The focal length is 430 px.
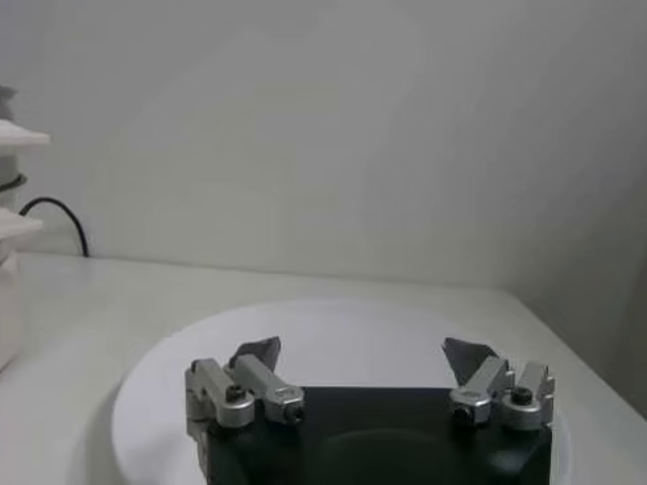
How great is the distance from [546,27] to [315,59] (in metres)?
0.288

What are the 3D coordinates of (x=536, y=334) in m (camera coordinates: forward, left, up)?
(0.482, -0.245, -0.105)

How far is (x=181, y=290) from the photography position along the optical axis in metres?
0.544

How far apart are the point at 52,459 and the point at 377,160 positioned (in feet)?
1.505

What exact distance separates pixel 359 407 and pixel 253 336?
0.260m

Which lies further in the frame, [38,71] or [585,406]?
[38,71]

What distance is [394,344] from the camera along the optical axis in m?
0.425

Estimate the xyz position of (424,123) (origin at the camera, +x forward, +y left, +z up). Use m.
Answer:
(0.558, -0.133, 0.156)

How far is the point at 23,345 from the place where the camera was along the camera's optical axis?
39.4 centimetres

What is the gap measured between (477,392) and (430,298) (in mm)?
426

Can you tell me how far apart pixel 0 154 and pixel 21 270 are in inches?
13.24

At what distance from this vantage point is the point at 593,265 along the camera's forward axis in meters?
0.589

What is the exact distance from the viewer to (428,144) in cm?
56.5

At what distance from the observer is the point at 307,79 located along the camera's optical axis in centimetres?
55.9

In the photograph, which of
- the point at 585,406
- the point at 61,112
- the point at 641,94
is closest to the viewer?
the point at 585,406

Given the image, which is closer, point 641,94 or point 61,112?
point 641,94

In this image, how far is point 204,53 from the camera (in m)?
0.562

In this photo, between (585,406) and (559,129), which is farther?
(559,129)

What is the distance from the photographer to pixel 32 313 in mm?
458

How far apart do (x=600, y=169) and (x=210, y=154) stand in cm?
52.4

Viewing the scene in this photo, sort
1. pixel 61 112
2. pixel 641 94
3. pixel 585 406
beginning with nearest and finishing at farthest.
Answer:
pixel 585 406, pixel 641 94, pixel 61 112

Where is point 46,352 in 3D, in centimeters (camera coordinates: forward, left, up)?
(38.6, 24.2, -9.6)

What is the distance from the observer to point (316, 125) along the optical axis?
0.572 meters
